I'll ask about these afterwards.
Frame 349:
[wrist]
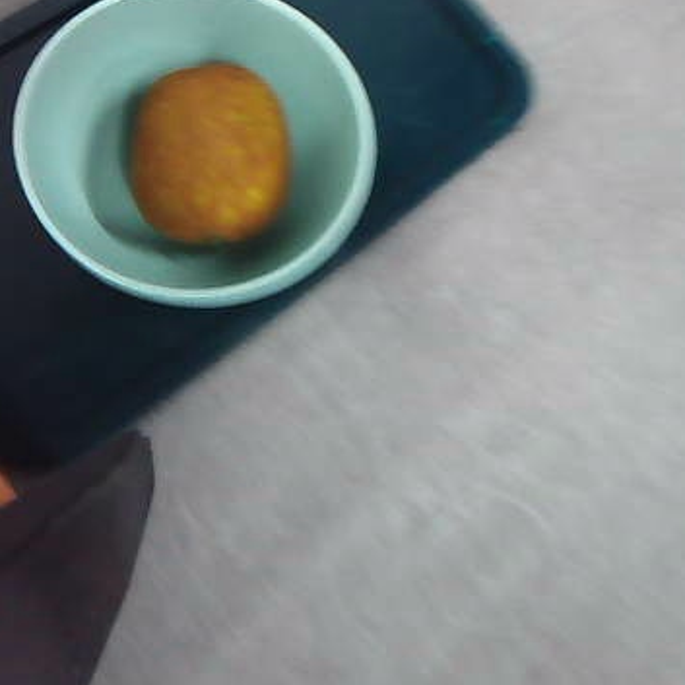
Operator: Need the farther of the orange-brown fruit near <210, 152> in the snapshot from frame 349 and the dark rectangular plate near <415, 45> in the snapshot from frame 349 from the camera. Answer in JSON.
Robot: {"answer": "dark rectangular plate"}
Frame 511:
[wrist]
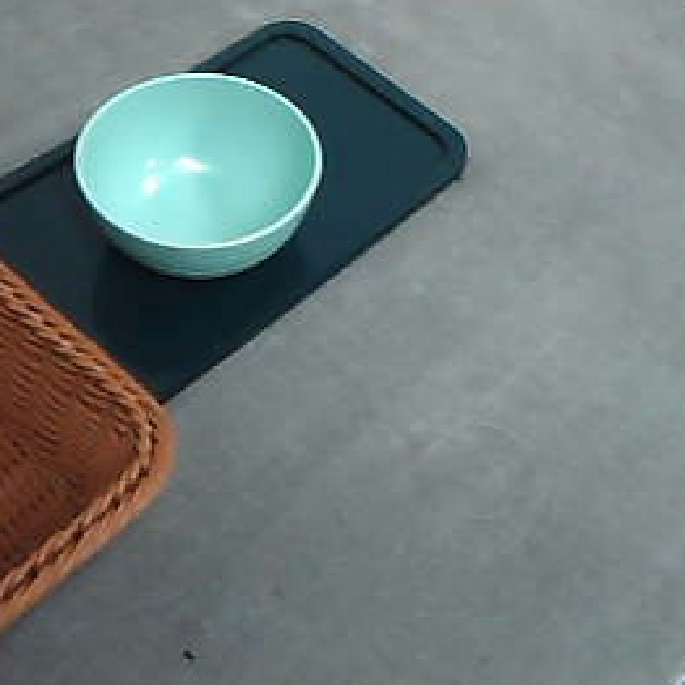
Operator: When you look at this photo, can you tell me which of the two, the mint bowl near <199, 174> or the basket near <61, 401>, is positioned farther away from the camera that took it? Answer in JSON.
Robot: {"answer": "mint bowl"}
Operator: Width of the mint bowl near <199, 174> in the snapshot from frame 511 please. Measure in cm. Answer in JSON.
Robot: {"answer_cm": 12.2}
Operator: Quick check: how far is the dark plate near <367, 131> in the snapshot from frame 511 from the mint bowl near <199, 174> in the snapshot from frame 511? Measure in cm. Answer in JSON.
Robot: {"answer_cm": 10.4}
